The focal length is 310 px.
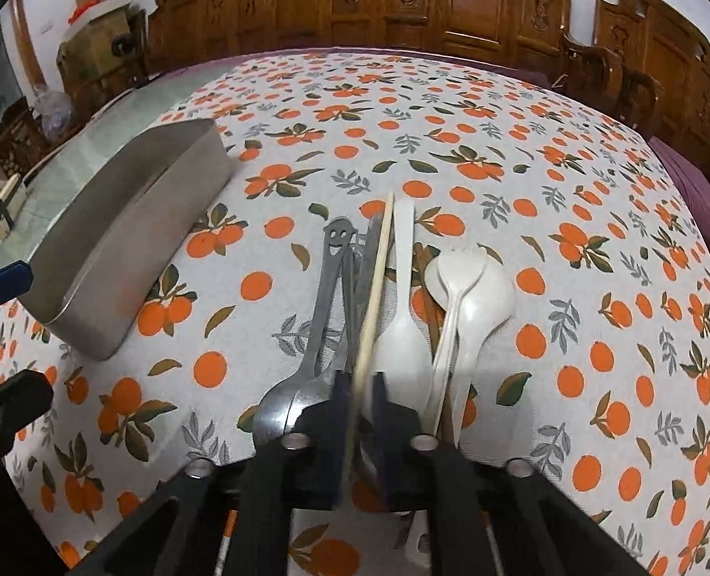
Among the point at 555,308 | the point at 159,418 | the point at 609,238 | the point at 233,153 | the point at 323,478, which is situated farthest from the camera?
the point at 233,153

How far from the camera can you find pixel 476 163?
0.24 metres

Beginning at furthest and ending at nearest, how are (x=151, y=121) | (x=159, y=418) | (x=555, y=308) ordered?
(x=151, y=121), (x=555, y=308), (x=159, y=418)

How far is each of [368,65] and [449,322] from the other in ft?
1.60

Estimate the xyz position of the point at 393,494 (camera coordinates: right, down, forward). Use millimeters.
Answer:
(9, 50, 63)

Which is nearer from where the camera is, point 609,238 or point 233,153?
point 609,238

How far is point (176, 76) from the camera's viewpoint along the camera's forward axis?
1059 mm

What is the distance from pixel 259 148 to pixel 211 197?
3.11 inches

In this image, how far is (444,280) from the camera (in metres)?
0.15

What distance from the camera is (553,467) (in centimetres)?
11.1

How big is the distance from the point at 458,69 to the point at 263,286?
0.52 metres

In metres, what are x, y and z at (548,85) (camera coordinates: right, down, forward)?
(0.629, -0.682, 0.705)

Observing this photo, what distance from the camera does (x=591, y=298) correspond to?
0.16 metres

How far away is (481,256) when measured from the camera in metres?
0.15

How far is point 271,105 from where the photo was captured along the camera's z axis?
339 millimetres

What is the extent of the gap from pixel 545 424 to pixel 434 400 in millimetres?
65

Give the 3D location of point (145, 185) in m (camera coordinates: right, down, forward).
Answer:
(-0.222, -0.113, 0.261)

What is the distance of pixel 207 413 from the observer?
13.8 centimetres

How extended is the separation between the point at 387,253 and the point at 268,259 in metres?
0.07

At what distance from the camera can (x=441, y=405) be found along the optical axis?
0.409 ft

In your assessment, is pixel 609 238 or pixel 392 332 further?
pixel 609 238

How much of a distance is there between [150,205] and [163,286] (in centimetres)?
5.7

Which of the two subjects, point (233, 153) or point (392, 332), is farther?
point (233, 153)
